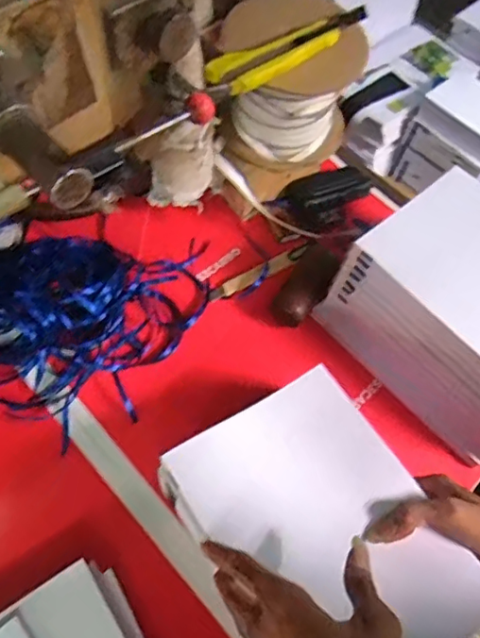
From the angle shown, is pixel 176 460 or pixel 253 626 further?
pixel 176 460

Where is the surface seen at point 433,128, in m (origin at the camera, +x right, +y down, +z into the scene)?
(0.523, -0.516, 1.513)

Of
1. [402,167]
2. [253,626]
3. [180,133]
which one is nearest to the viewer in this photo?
[253,626]

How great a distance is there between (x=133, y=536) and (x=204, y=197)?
0.37 m

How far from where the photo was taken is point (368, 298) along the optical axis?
573 mm

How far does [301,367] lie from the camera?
0.60 metres

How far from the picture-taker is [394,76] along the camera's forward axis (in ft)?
5.32

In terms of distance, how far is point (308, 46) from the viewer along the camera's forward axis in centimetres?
51.9

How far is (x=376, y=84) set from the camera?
1.68m

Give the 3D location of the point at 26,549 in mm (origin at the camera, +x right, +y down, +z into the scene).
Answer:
(-195, 211, 520)

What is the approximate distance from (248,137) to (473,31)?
1.63 metres

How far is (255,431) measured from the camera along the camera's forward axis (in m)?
0.47

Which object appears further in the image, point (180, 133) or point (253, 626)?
point (180, 133)

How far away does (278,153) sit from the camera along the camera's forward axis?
0.62m

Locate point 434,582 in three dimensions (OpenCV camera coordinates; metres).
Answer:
(0.149, 0.202, 0.436)

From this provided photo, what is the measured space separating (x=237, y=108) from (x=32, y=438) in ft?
1.33

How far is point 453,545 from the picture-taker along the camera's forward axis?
44.3cm

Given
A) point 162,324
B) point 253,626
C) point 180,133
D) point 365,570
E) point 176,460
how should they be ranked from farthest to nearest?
point 162,324 > point 180,133 > point 176,460 > point 365,570 > point 253,626

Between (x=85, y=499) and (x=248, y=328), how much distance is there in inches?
9.39

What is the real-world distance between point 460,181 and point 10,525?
0.56 meters

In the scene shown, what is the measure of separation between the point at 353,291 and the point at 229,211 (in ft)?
0.60

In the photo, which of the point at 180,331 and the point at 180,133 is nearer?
the point at 180,133

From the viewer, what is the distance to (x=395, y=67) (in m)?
1.62
